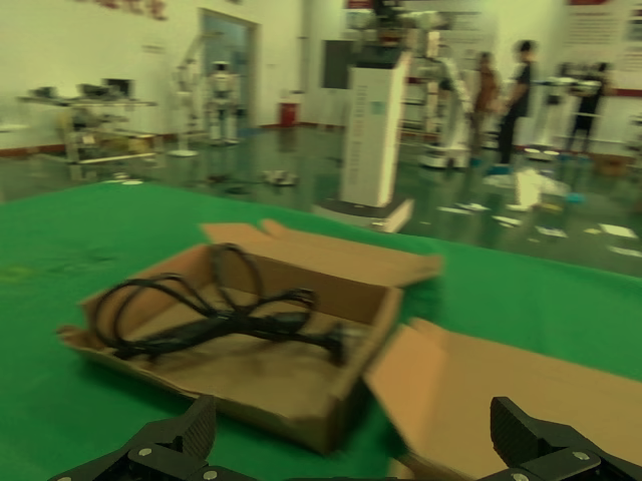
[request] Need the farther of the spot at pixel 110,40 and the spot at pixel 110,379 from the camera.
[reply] The spot at pixel 110,40
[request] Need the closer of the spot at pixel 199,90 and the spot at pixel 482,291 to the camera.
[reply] The spot at pixel 482,291
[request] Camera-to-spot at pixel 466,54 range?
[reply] 588 cm
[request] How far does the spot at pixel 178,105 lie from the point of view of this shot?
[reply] 552 cm
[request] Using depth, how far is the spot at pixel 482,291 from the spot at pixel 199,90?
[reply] 604 cm
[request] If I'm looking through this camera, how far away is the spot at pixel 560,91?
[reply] 551 cm
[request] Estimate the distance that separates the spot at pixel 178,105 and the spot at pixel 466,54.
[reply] 433 cm
